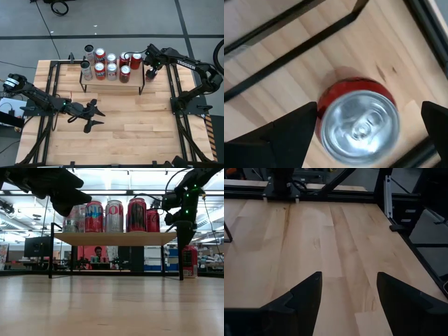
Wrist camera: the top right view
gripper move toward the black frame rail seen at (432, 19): right by 92mm, then up by 56mm, then forward by 138mm
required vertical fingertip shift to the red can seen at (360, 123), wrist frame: down by 11mm
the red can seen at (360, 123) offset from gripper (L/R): left by 8mm
